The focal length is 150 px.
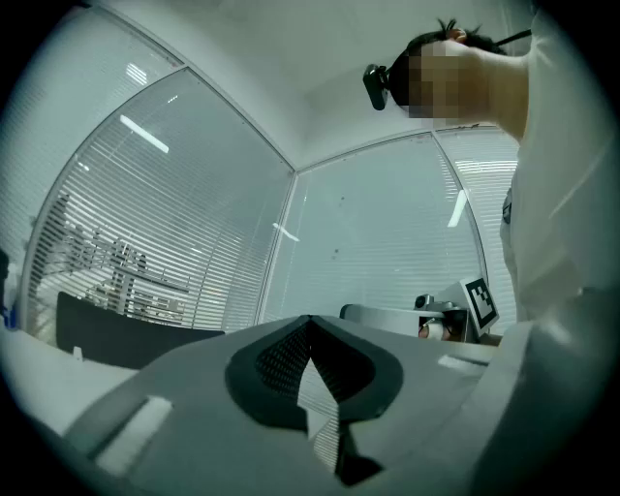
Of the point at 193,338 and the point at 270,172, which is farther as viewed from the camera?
the point at 270,172

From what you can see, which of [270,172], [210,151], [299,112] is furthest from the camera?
[299,112]

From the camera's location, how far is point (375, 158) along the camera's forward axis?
839mm

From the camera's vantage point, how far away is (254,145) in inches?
34.90

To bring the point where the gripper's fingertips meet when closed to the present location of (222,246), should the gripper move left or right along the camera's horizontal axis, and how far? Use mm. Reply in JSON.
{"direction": "left", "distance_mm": 486}

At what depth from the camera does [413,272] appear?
51.6 centimetres

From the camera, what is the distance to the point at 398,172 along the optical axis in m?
0.705

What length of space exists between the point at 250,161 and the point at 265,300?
94.4 cm

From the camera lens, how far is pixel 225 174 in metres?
0.729

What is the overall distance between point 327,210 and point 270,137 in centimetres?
75.7

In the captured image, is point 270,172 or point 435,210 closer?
point 435,210

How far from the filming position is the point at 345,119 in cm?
126.0

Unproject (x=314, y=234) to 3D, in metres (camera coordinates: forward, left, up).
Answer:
(0.887, -0.025, 0.066)

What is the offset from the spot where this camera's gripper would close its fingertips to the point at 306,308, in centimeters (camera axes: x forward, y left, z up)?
(62.1, 2.7, -27.7)

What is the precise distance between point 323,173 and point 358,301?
94.4 cm

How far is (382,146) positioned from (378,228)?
0.649 meters

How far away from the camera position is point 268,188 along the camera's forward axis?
1.011m

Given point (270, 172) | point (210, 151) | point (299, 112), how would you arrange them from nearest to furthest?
point (210, 151) < point (270, 172) < point (299, 112)

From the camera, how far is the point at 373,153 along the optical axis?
34.01 inches

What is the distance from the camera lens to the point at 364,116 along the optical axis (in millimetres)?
1115

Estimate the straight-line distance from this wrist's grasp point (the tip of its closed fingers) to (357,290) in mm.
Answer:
569

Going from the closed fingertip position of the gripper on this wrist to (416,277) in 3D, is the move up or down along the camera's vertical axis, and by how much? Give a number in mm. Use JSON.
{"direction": "down", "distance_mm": 74}

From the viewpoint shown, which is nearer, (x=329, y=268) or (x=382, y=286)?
(x=382, y=286)

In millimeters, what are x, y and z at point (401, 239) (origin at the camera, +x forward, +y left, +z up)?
(587, -405, 27)

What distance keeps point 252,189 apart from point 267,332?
985 mm

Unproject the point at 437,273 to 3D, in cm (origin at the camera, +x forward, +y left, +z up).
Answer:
(45.9, -49.5, -10.9)

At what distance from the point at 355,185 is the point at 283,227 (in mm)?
581
